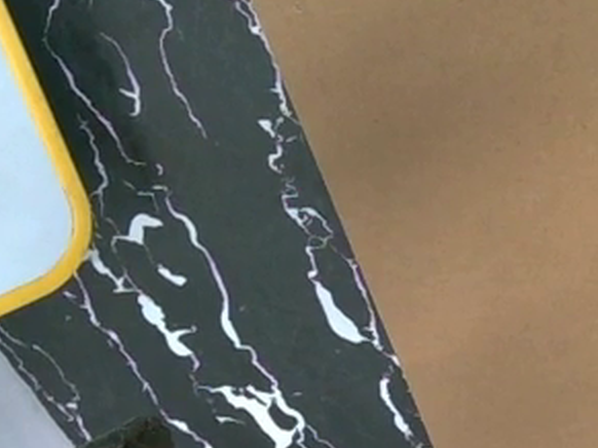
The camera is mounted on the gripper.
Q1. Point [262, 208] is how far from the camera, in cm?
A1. 31.2cm

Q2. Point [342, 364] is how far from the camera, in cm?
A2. 32.4cm

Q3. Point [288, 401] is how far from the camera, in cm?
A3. 34.1cm

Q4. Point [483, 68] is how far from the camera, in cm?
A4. 26.2cm

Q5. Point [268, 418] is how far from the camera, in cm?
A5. 34.8cm

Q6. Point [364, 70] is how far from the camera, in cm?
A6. 27.7cm

